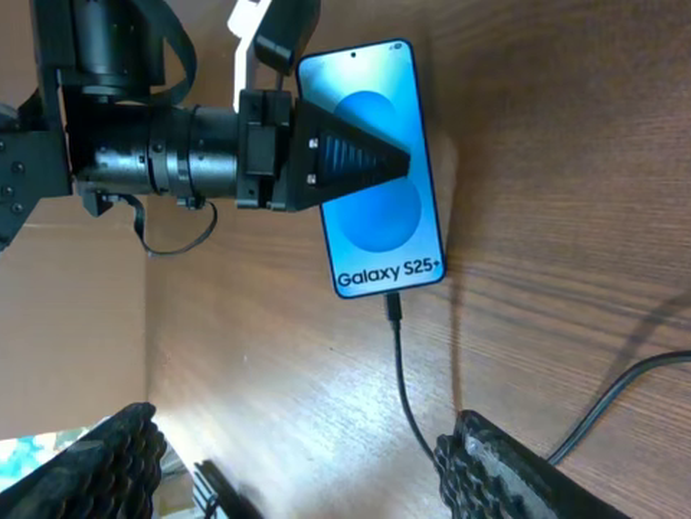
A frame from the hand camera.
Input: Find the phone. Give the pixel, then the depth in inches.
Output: (389,232), 12 in
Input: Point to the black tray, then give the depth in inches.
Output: no black tray in this image
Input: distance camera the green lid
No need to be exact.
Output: not in this picture
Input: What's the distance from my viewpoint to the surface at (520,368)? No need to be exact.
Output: ~11 in
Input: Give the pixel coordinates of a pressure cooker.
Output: no pressure cooker in view
